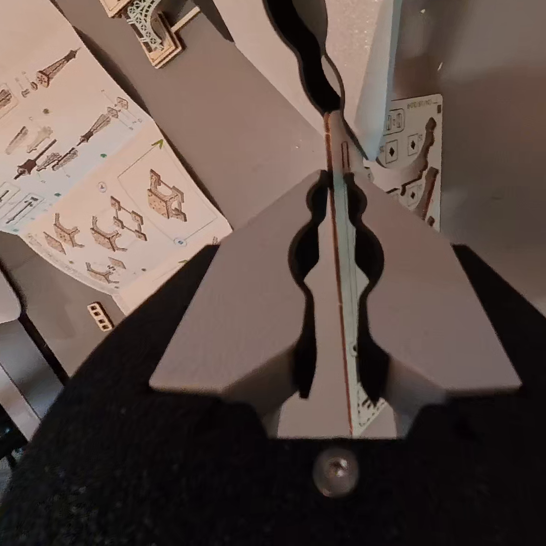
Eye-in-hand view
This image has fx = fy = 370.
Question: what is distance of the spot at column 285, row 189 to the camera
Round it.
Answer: Approximately 25 centimetres.

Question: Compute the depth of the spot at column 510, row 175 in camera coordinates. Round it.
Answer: 18 centimetres, roughly.

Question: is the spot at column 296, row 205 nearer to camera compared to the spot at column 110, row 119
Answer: yes

